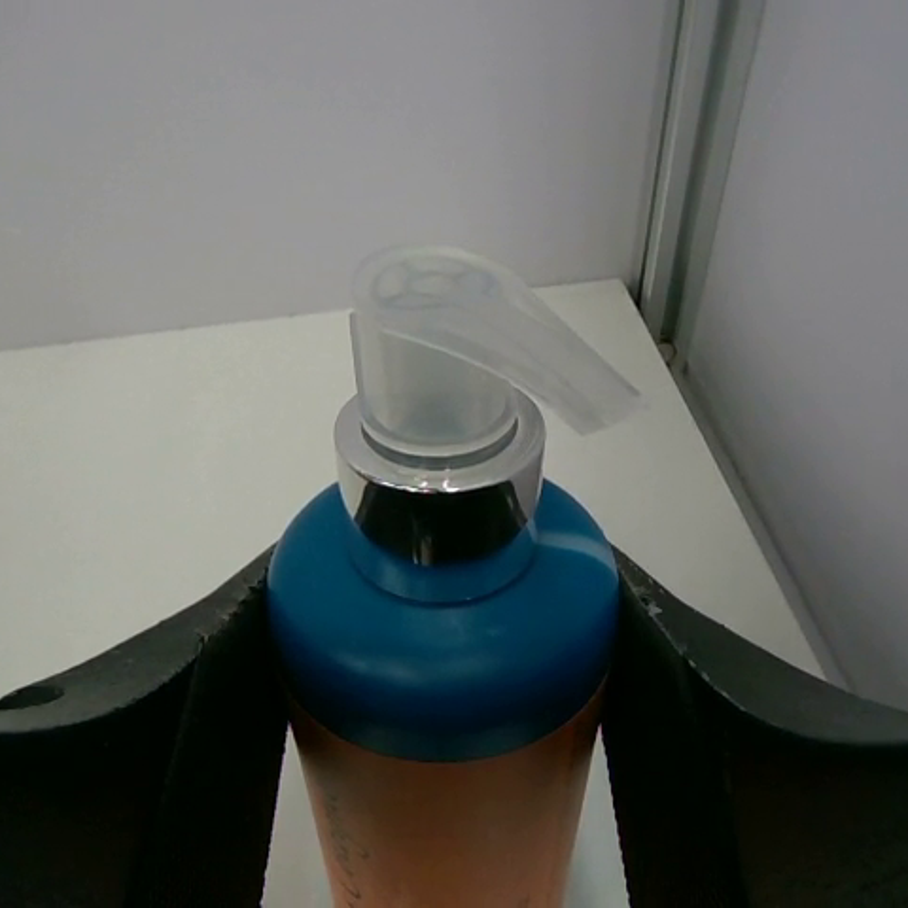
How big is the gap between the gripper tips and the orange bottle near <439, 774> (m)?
0.052

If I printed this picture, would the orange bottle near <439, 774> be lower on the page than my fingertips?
yes

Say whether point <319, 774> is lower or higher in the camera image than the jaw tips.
lower

